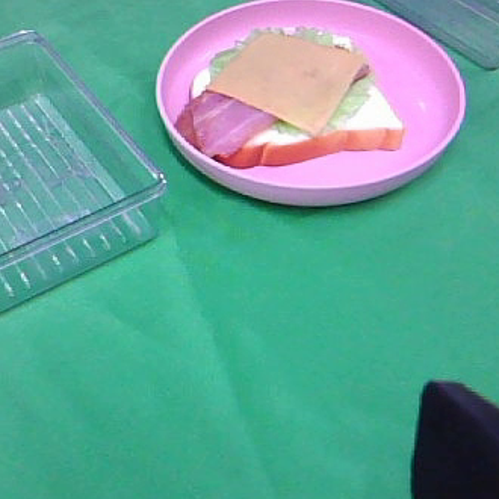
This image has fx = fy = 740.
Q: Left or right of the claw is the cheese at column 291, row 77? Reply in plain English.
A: Horizontally, the cheese at column 291, row 77 is offset from the gripper to the right.
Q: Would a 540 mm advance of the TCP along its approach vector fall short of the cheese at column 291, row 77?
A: No.
